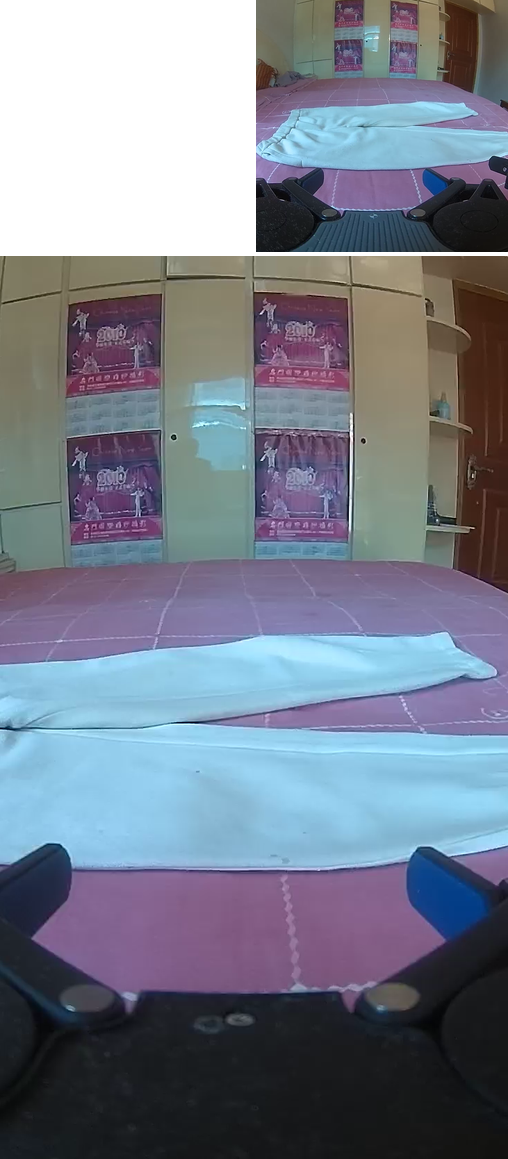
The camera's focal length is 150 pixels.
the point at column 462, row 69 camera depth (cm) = 261.9
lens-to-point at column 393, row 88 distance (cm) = 102.1
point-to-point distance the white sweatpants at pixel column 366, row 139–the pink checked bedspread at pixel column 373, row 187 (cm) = 17.4
